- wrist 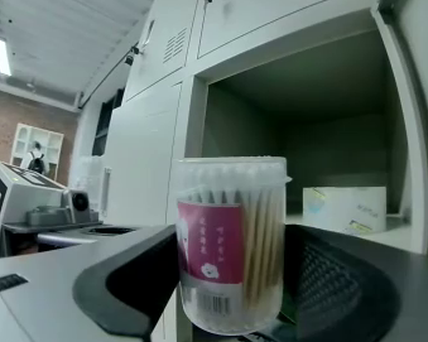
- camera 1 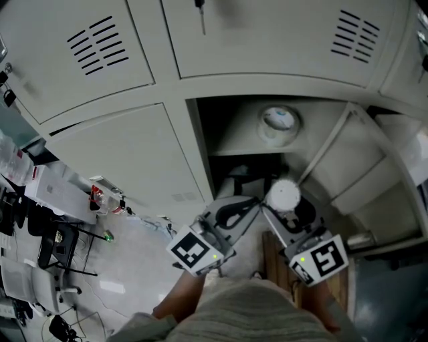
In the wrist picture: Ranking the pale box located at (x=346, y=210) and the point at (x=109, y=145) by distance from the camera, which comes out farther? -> point at (x=109, y=145)
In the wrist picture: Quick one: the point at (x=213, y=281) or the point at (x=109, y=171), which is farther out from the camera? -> point at (x=109, y=171)
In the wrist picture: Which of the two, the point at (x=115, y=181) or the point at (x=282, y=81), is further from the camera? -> point at (x=115, y=181)
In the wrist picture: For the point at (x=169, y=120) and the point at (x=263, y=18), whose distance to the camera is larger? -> point at (x=169, y=120)
